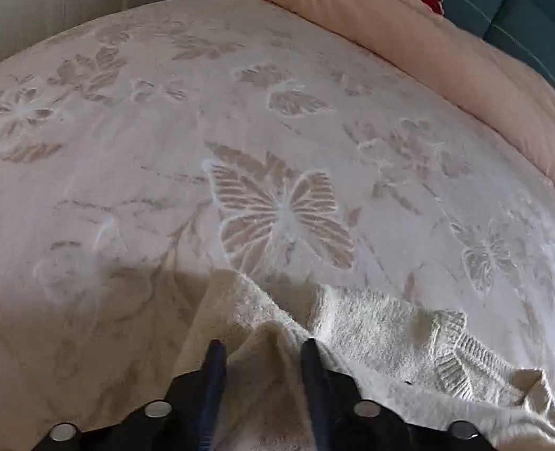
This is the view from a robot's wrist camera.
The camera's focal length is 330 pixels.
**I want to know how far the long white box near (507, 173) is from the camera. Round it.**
Not in frame.

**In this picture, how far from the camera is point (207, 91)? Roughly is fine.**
313 mm.

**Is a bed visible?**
Yes.

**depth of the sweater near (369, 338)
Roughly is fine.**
193 mm.

